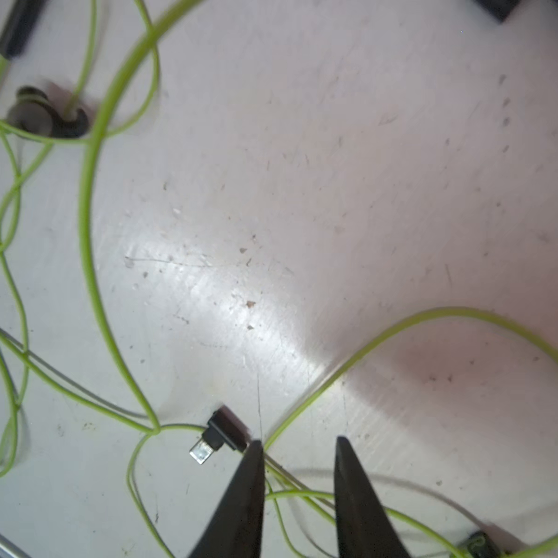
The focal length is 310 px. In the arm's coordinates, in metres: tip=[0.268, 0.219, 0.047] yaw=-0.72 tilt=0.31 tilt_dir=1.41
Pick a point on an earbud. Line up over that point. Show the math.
Earbud: at (33, 115)
Spot straight below the gripper: (318, 390)
Gap right in the image ≈ -0.102 m
Gap up in the image ≈ 0.100 m
Image right, in the arm's axes = (cos(yaw), sin(yaw)) = (cos(-0.72), sin(-0.72)) = (0.752, -0.659)
Image up, in the arm's axes = (-sin(yaw), cos(yaw)) = (0.659, 0.752)
Move = gap right * image right + gap up * image up = -0.102 * (0.752, -0.659) + 0.100 * (0.659, 0.752) = (-0.011, 0.142) m
New position = tip + move = (0.268, 0.219) + (-0.011, 0.142) = (0.257, 0.361) m
Length of the move = sqrt((-0.011)^2 + 0.142^2) = 0.142 m
Lined up to begin with (within 0.02 m)? 0.142 >= 0.02, so no
